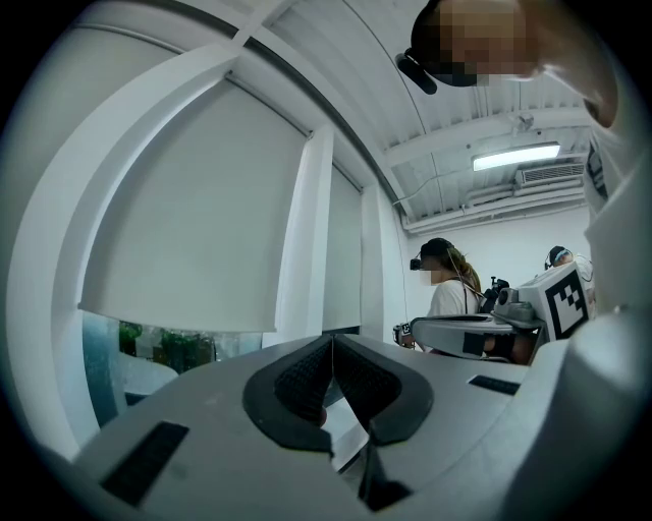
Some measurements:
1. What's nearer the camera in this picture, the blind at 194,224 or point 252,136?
the blind at 194,224
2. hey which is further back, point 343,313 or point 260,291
point 343,313
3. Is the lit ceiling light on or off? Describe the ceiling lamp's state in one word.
On
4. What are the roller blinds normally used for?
Blocking sunlight and giving privacy
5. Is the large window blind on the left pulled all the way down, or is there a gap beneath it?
It is mostly lowered, with a gap left beneath it.
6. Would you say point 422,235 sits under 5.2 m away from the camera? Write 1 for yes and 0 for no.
1
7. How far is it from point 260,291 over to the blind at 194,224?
0.382 m
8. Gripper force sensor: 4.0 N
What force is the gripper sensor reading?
The gripper force sensor reads 4.0 N.
